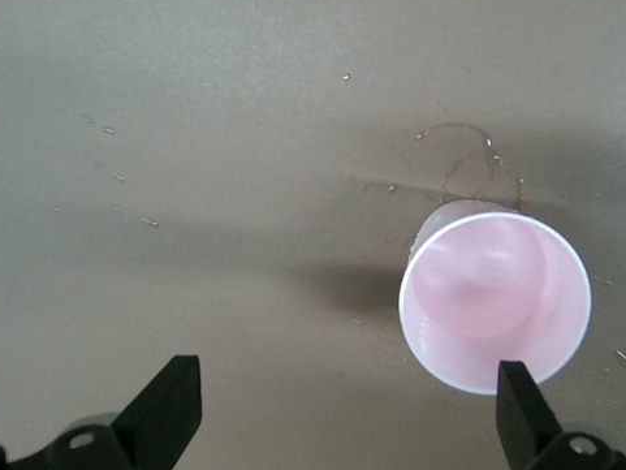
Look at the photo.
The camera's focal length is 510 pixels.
The approach depth from the fingertips to the cup at pixel [495, 301] is about 11.4 cm.
Measured left/right from the fingertips, the cup at pixel [495, 301] sits 7.3 cm to the right.
